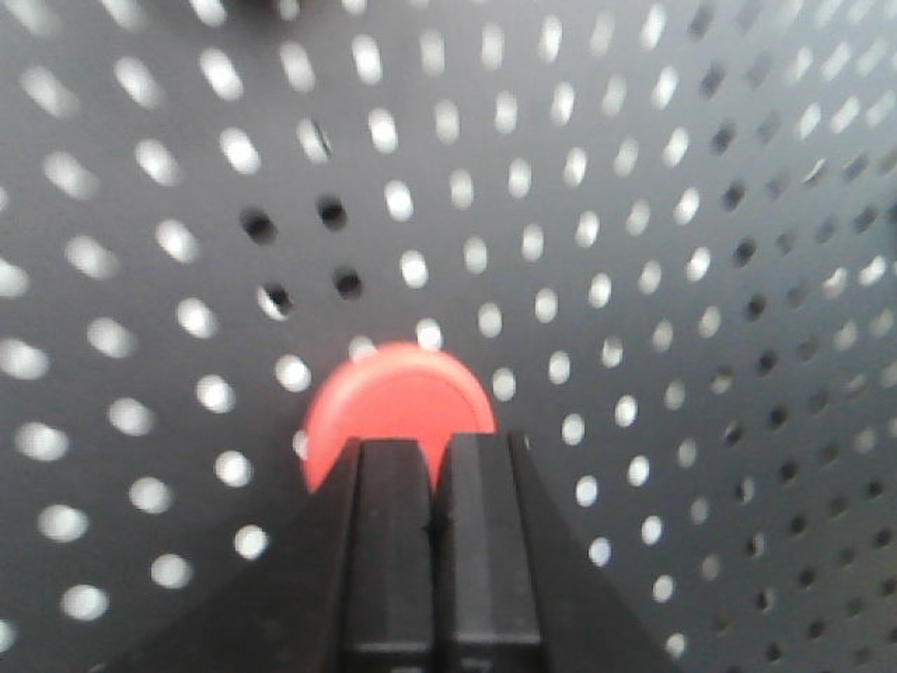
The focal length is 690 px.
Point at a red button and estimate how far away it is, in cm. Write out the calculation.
Pixel: (409, 391)
Opposite edges: (307, 419), (490, 408)
Size in pixels = √((490 - 307)² + (419 - 408)²) = 183 px
Actual size ≈ 3.9 cm
Distance from the camera = focal length · actual size / size in pixels = 690 · 3.9 / 183 = 14.7 cm
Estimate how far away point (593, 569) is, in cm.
7.8
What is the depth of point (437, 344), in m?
0.160
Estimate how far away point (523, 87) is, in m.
0.162
